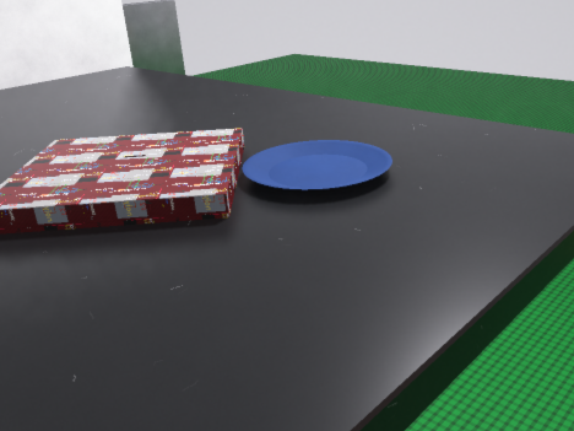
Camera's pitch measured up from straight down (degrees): 66°
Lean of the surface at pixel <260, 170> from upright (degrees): 69°
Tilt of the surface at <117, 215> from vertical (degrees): 0°
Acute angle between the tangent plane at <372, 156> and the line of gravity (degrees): 69°
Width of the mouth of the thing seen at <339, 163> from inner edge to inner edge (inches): 5 inches
